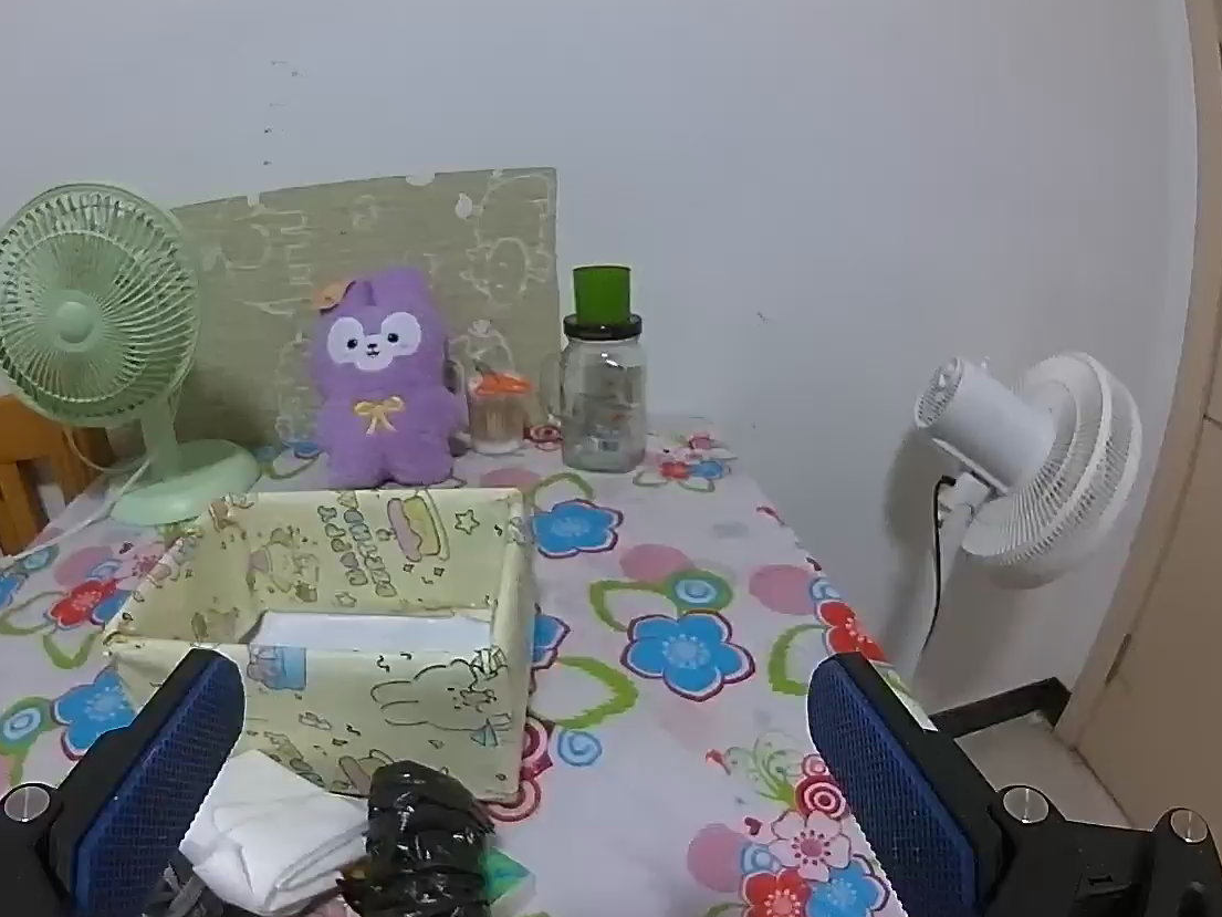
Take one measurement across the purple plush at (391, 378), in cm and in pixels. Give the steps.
Physical size ~ 12.5 cm
Edge pixels: (315, 383), (446, 375)
Size in pixels = sqrt((446 - 315)**2 + (383 - 375)**2) = 131 px
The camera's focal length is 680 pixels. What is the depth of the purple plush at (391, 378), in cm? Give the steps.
Depth = focal length * physical size / size in pixels = 680 * 12.5 / 131 = 64.9 cm
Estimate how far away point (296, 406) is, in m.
0.732
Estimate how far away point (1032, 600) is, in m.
0.949
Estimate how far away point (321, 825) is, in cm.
23.4
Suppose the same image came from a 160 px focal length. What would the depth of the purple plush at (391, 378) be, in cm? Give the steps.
Depth = focal length * physical size / size in pixels = 160 * 12.5 / 131 = 15.3 cm
